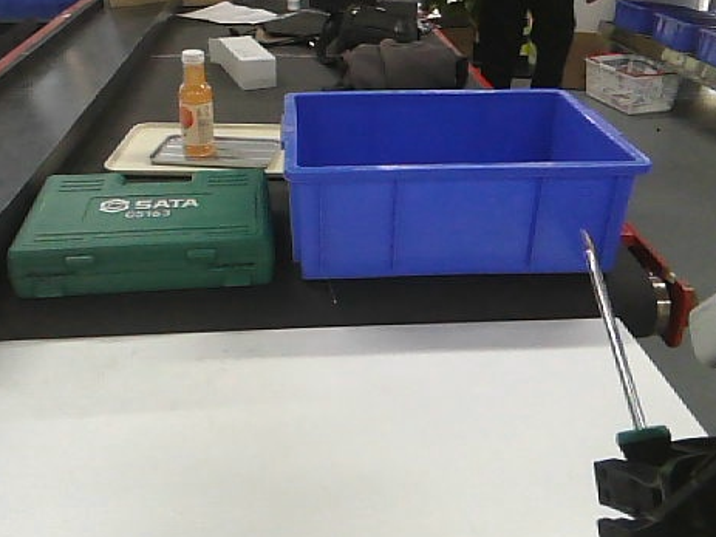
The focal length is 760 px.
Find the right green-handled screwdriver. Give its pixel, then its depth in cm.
(634, 438), 36.9 cm
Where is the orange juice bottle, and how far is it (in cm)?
(197, 109), 141.0 cm
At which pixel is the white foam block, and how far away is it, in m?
(248, 61), 1.883 m
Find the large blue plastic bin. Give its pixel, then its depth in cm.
(432, 183), 97.2 cm
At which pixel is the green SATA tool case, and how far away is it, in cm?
(87, 232), 103.9 cm
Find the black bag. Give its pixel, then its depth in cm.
(392, 17), 221.7 cm
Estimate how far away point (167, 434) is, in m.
0.843
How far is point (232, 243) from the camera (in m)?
1.015
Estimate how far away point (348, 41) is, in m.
2.091
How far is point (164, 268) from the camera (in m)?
1.002
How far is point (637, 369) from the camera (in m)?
0.954
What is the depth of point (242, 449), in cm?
82.2
